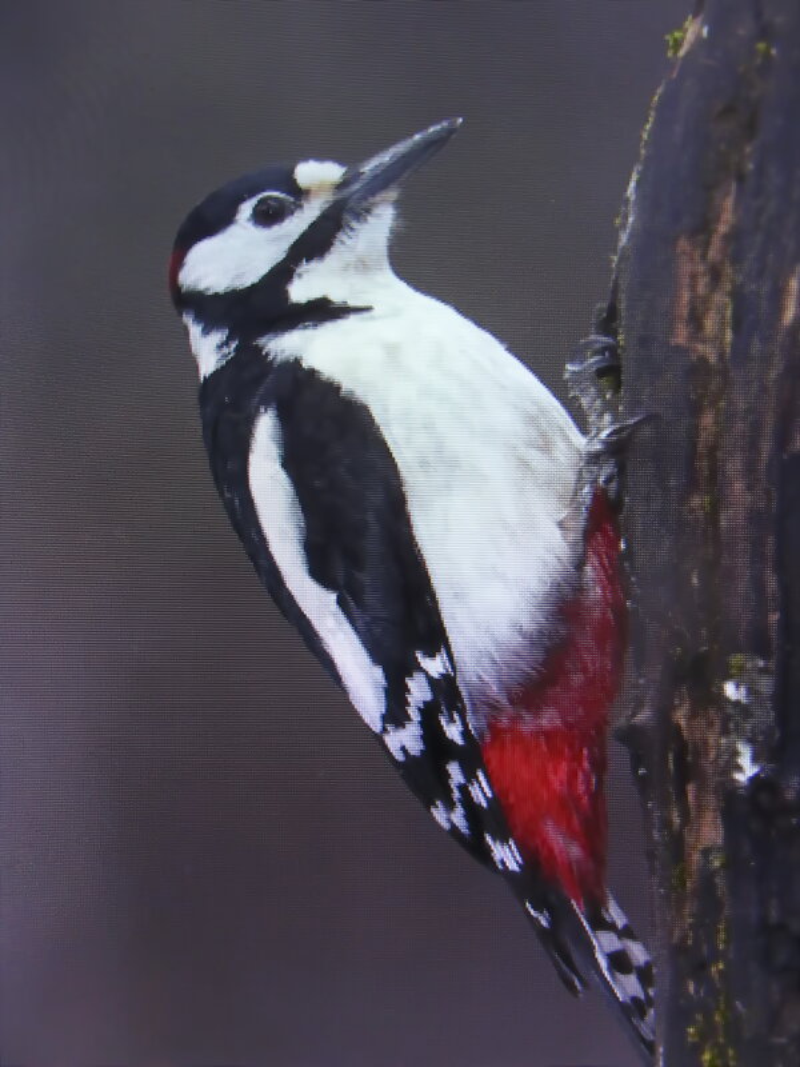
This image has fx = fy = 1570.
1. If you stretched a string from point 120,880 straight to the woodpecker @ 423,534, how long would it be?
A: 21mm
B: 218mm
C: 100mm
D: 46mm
C
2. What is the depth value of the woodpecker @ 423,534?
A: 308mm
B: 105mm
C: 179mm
A
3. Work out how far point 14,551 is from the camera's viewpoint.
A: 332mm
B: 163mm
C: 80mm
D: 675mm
A
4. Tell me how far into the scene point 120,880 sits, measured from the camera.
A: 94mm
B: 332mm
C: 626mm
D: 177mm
B
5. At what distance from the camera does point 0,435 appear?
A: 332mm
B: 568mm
A
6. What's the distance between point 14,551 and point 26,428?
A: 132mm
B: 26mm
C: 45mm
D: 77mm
B
